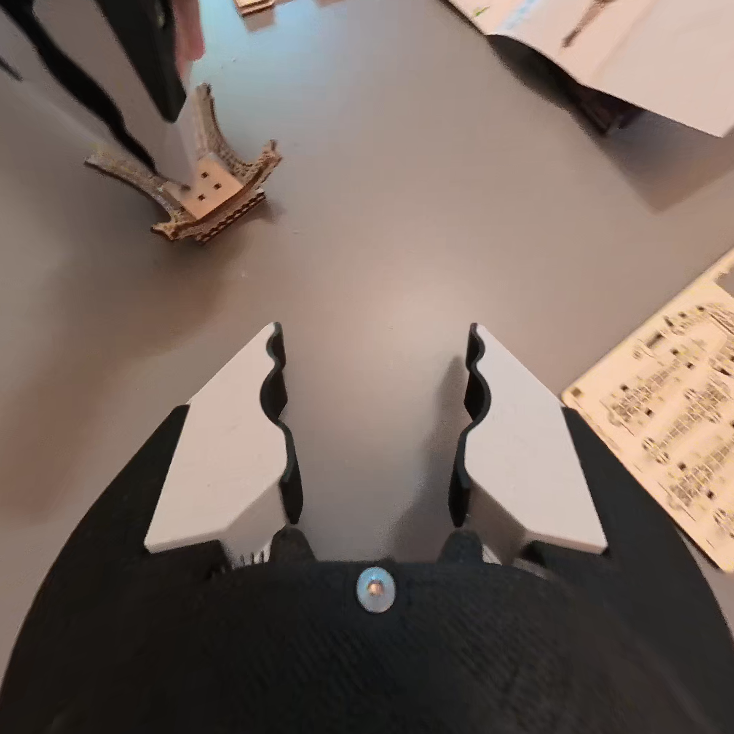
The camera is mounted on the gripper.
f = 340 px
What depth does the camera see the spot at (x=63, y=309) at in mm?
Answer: Somewhere near 181 mm.
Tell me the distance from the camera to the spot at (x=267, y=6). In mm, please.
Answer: I'd estimate 242 mm.
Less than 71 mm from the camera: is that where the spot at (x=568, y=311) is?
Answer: No
